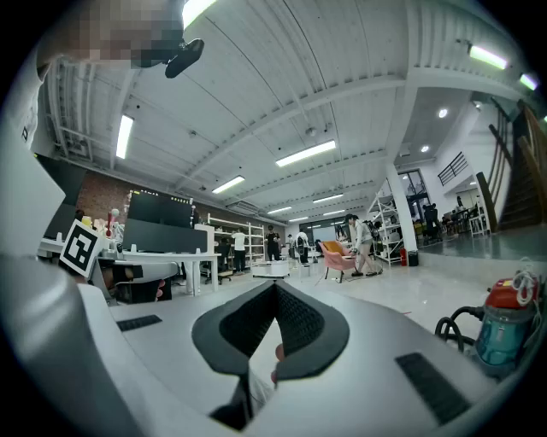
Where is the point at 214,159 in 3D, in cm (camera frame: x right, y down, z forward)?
(-135.4, -128.1, 253.3)

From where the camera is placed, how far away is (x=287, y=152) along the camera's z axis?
2.827 meters

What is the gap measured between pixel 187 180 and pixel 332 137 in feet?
12.798

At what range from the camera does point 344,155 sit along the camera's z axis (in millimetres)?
2963

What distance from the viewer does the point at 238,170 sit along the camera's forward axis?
3.351m

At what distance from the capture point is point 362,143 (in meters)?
2.496

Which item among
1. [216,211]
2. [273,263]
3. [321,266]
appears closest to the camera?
[273,263]

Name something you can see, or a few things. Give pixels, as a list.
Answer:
- vacuum cleaner [505,329]

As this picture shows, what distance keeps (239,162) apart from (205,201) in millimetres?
2499

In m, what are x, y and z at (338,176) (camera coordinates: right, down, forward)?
(2.092, -1.389, 3.991)

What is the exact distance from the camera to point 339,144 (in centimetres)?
259.3

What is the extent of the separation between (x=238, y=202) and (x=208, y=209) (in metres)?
1.215

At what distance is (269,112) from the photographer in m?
1.820

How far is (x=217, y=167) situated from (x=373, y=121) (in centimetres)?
377.6

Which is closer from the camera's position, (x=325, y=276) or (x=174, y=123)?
(x=174, y=123)

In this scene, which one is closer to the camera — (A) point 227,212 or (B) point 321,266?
(B) point 321,266

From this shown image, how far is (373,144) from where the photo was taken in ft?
8.145

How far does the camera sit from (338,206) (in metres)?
5.490
